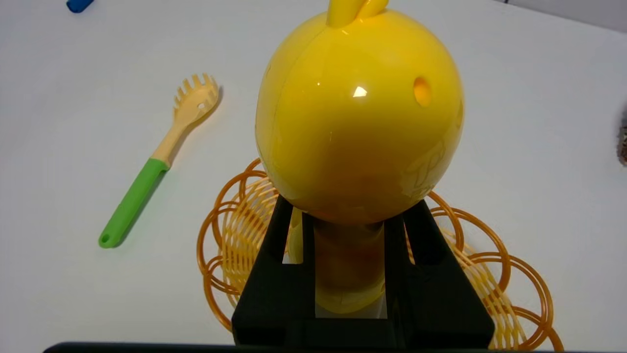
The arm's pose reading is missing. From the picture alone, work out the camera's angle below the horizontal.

Approx. 55°

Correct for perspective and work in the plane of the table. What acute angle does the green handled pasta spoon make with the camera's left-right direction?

Approx. 79°

